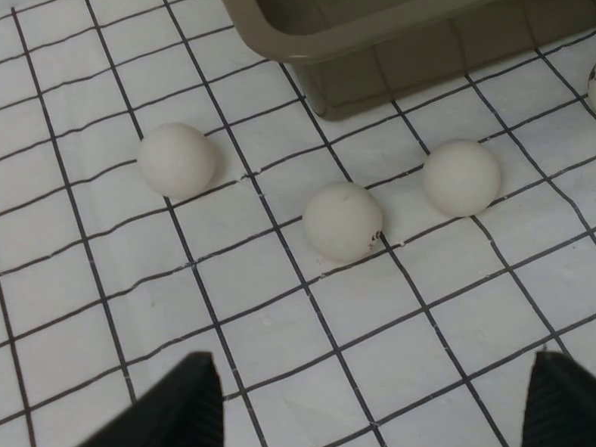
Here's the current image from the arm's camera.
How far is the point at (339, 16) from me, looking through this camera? 17.6 inches
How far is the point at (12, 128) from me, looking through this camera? 17.1 inches
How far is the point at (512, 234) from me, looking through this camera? 13.7 inches
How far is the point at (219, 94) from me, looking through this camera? 16.9 inches
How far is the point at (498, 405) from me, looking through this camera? 12.0 inches
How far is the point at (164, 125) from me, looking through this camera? 15.0 inches
